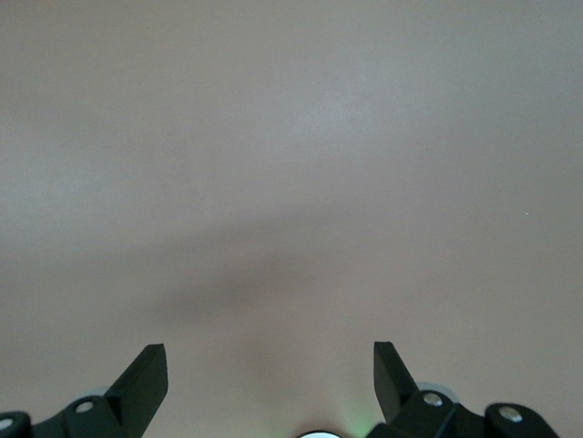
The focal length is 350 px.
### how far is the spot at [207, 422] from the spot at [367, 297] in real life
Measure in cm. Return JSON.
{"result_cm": 42.8}

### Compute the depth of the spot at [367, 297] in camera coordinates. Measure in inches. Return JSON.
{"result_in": 26.4}

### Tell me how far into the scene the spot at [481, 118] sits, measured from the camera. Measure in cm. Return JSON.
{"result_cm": 60.7}

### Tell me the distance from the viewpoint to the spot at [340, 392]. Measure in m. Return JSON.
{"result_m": 0.712}

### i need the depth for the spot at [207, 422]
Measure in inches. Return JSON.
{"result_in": 28.7}

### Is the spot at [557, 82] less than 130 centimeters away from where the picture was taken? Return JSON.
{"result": true}

